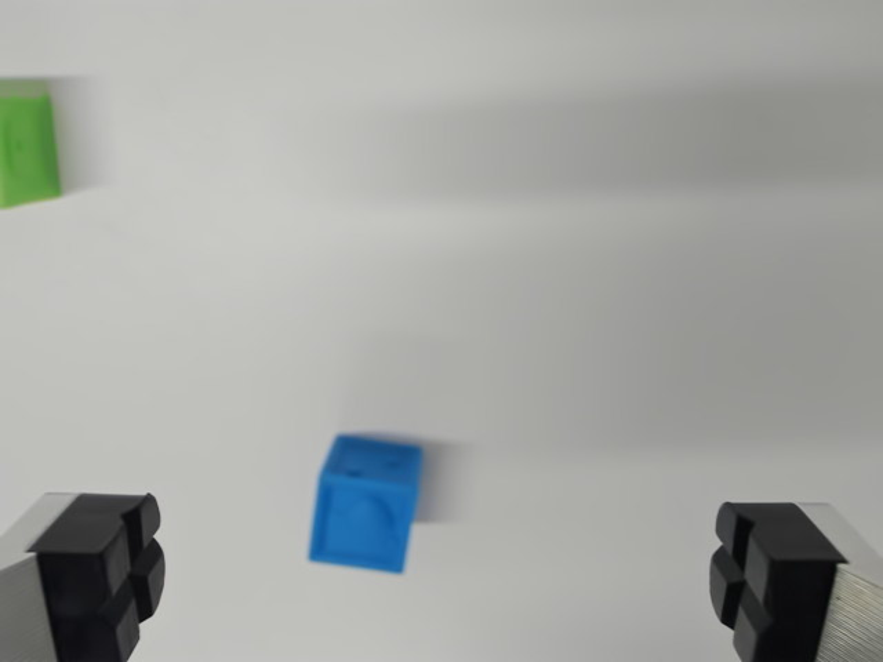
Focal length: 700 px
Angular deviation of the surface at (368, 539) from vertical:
87°
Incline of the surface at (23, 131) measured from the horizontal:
89°
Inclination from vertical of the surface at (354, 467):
0°
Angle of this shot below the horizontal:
74°
